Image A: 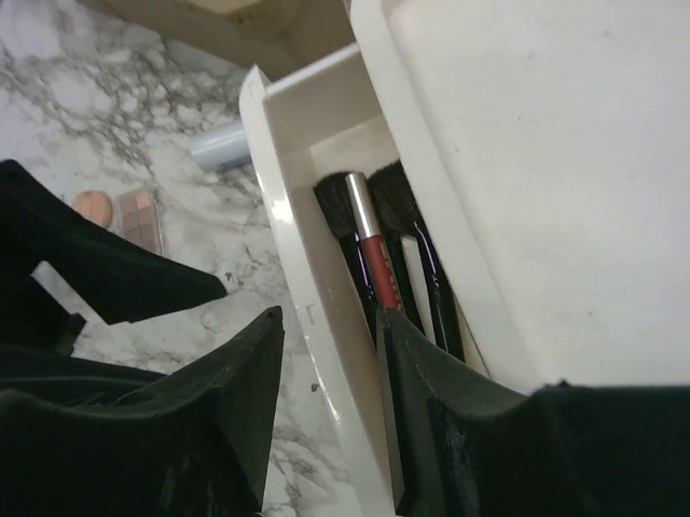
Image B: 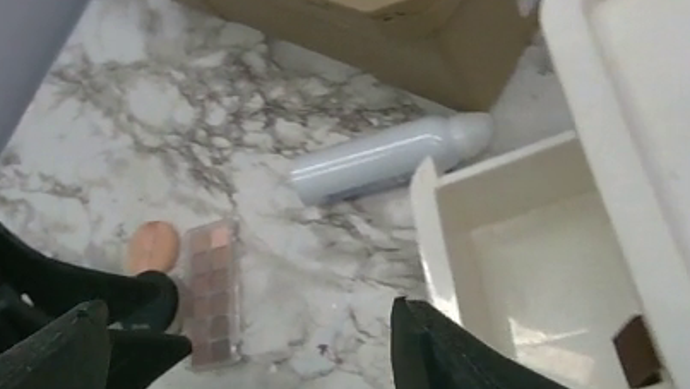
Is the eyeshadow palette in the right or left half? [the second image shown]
left
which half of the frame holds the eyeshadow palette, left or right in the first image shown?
left
